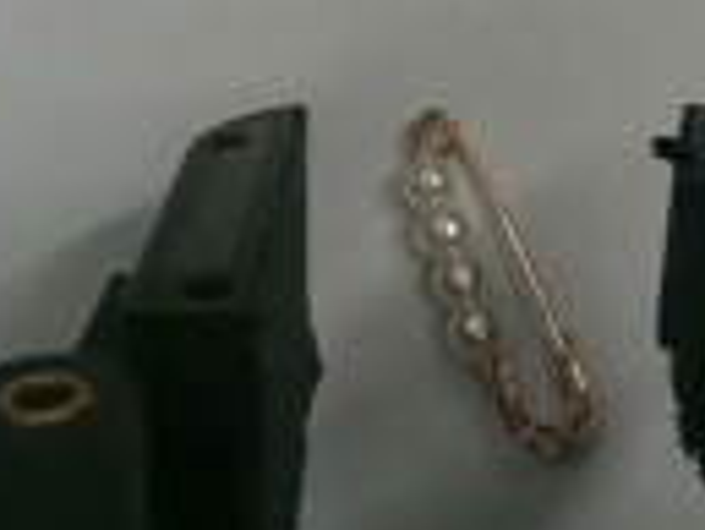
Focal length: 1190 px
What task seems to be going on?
The gripper seems to be lining up to pick up the safety pin.
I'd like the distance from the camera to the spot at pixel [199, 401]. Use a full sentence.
Looking through the camera, the spot at pixel [199, 401] is about 7.4 cm away.
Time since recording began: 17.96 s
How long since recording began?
17.96 s
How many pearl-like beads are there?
There are four pearl-like beads.
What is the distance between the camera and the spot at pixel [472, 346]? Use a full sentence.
The camera sees the spot at pixel [472, 346] at a depth of 12.0 cm.
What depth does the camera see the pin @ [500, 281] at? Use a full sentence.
The z-distance from the camera to the pin @ [500, 281] is 12.4 cm.
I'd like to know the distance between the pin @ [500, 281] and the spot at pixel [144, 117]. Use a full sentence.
The vector from the pin @ [500, 281] to the spot at pixel [144, 117] has a length of 4.2 cm.
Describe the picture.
A rose-gold safety pin decorated with pearl-like beads lies on a plain grey surface between dark gripper fingers.
